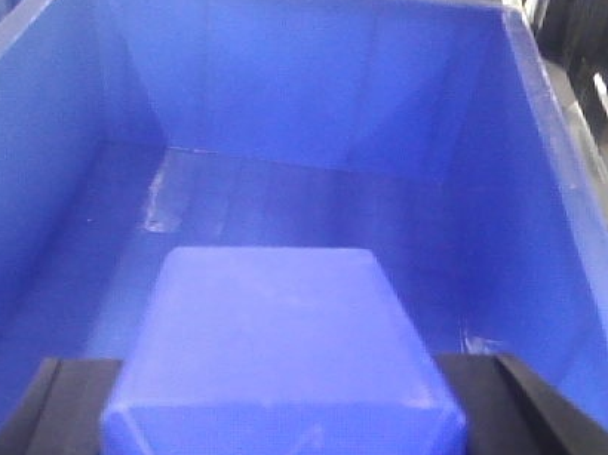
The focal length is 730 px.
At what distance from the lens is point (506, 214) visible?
1.540 ft

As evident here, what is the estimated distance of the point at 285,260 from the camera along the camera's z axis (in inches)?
4.66

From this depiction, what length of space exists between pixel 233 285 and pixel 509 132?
0.412m

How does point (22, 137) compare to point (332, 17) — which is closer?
point (22, 137)

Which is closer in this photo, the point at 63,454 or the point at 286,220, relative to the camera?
the point at 63,454

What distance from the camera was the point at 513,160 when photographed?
470 millimetres

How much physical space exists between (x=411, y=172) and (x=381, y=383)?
57.8 centimetres

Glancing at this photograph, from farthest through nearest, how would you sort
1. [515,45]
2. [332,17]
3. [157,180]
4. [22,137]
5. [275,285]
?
[157,180] → [332,17] → [515,45] → [22,137] → [275,285]

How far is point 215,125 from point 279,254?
530mm

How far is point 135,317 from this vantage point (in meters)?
0.501

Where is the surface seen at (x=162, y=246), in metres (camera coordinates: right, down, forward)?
(-0.108, 0.015, 0.556)

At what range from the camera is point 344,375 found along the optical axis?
3.18 inches

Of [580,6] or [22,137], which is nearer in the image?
[22,137]

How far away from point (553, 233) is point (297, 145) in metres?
0.301

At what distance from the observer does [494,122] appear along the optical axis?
52.5 centimetres

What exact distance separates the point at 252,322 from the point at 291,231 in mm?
491

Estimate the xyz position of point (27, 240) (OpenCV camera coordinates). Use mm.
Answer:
(-188, 9, 497)

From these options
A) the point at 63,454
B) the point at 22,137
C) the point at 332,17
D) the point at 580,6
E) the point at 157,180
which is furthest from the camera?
the point at 580,6

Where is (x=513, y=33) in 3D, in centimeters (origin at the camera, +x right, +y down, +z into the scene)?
(15.1, -14.0, 53.5)

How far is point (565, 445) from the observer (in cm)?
8.3

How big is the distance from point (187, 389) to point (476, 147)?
50.9 centimetres

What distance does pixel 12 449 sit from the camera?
8.4 cm

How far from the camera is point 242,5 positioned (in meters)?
0.574
